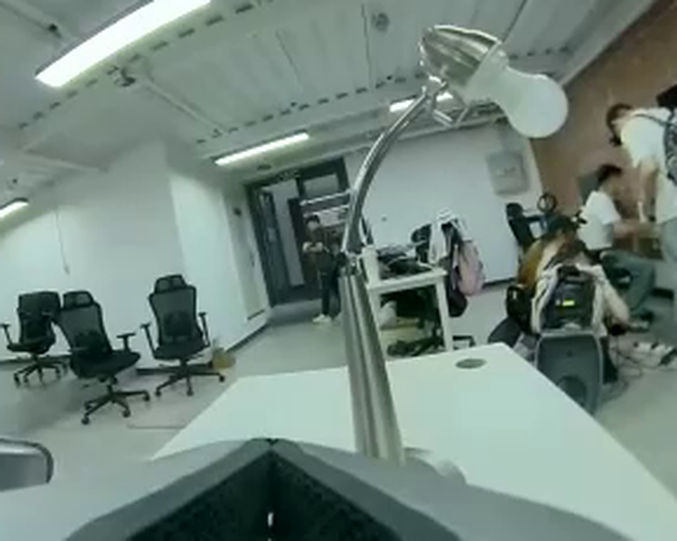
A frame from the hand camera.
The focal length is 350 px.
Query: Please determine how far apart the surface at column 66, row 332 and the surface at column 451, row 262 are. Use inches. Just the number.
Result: 130.2
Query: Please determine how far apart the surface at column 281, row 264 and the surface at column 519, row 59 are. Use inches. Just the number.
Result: 163.7
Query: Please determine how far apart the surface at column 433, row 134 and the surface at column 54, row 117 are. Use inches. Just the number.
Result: 181.2
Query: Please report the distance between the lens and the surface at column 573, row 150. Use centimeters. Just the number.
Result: 390.5
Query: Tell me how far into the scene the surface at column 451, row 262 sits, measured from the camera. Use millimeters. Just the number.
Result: 2643
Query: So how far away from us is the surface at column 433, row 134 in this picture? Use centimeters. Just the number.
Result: 485.0
